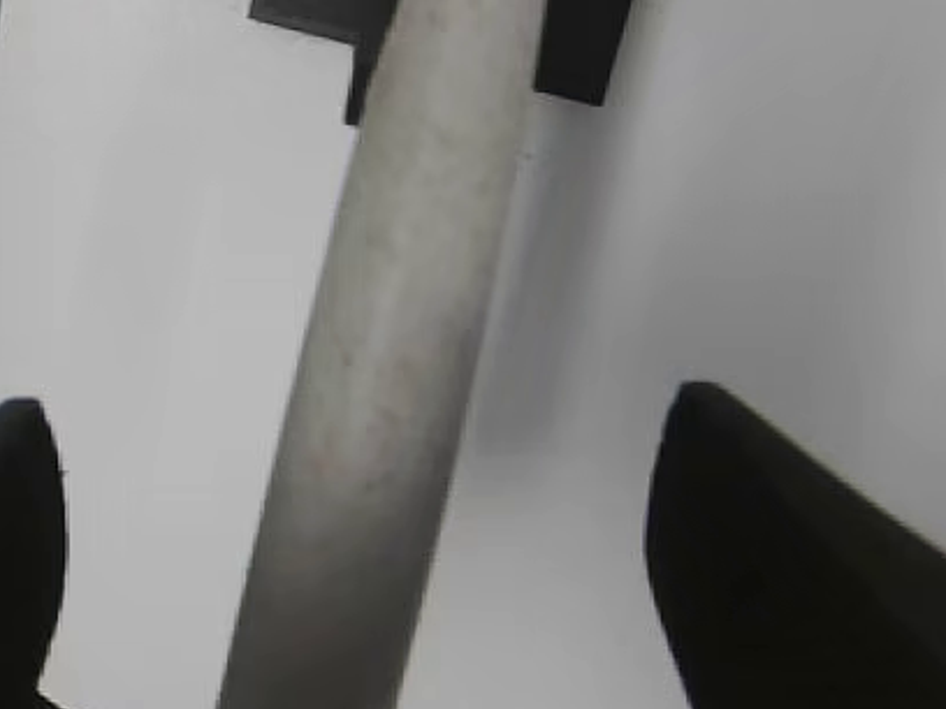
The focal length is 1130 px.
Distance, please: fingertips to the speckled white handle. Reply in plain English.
Straight-line range from the fingertips to the speckled white handle: 25 mm.
